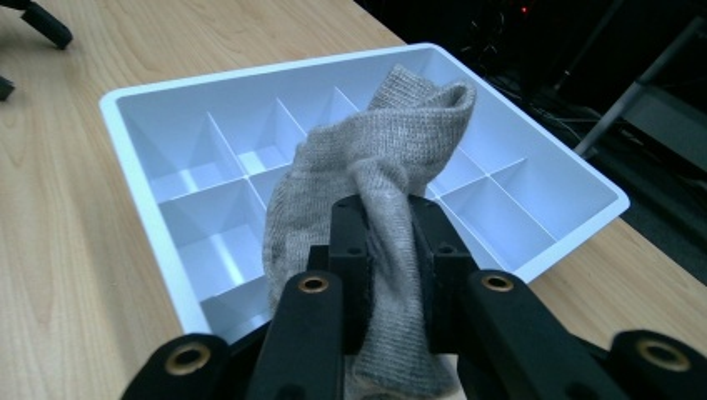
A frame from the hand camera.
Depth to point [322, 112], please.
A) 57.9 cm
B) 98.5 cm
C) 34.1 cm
C
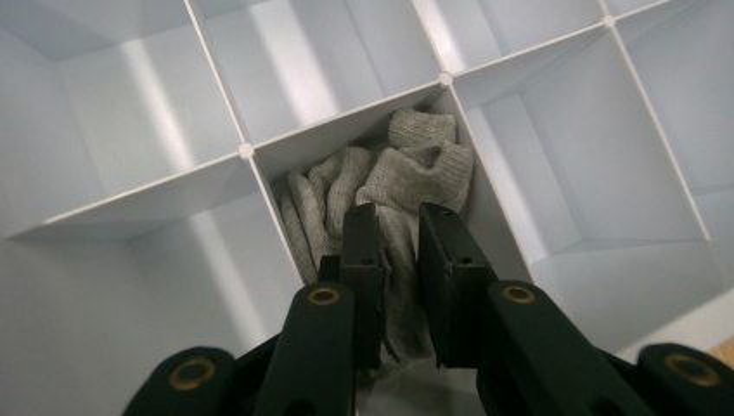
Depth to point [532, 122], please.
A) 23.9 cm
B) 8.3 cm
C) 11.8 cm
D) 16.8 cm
D
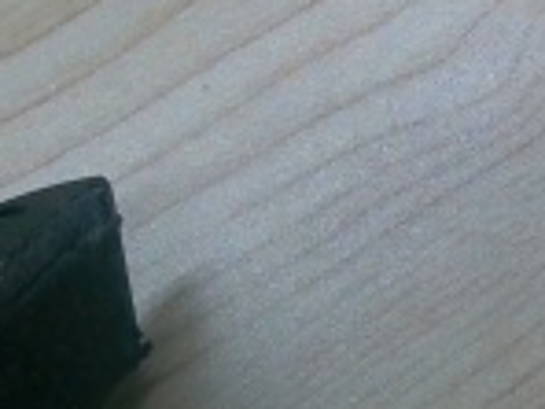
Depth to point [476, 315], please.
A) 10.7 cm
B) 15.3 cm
A
